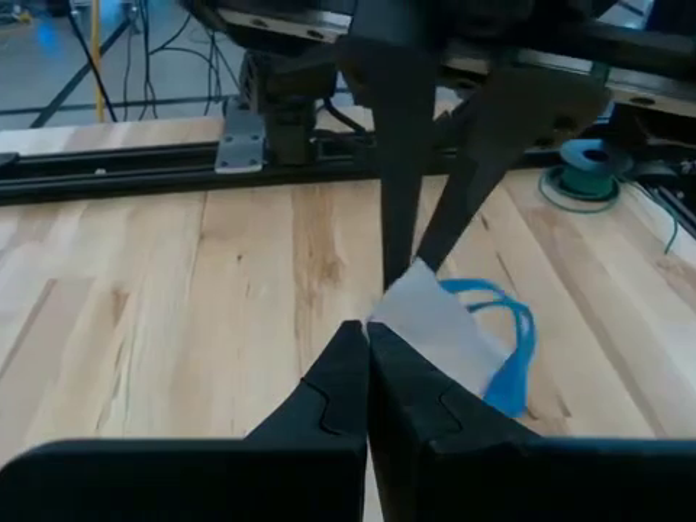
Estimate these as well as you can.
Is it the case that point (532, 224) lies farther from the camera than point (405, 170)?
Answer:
yes
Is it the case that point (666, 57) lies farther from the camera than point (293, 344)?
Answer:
no
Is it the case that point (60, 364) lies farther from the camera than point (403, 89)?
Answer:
yes
